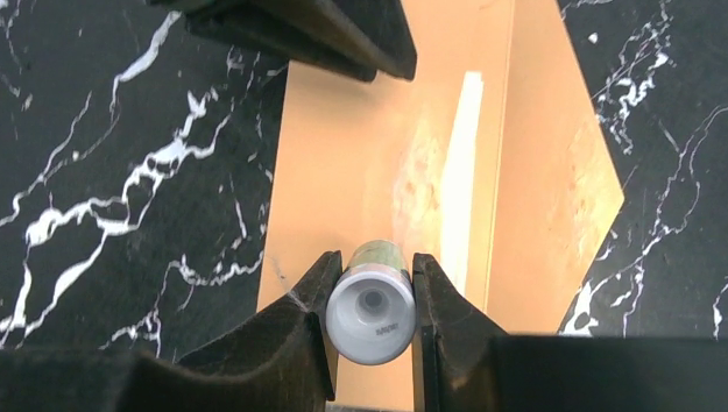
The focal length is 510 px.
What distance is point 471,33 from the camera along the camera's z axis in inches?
10.02

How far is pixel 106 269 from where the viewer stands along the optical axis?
25.6cm

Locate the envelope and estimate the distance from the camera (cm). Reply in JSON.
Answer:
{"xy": [352, 177], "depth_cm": 25.1}

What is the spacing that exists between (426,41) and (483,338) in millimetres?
204

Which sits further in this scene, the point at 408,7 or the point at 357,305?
the point at 408,7

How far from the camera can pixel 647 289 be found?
0.789 ft

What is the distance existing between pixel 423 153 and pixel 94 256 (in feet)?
0.555

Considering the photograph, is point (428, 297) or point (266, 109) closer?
point (428, 297)

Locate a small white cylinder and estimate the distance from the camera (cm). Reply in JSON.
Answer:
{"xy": [370, 317], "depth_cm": 11.3}

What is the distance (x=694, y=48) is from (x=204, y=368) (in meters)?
0.284

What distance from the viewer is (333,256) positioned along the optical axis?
0.143 m

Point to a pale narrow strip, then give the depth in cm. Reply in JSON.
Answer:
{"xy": [463, 154], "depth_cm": 24.9}

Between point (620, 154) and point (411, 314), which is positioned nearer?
point (411, 314)

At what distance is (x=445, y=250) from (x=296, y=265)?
7.3cm

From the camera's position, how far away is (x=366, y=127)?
0.829ft

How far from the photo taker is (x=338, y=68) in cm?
21.6

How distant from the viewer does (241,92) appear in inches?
10.25

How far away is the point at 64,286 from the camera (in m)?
0.257

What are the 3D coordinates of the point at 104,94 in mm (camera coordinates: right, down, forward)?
(-130, -56, 264)

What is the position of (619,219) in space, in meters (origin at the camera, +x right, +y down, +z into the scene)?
(0.129, 0.007, 0.244)
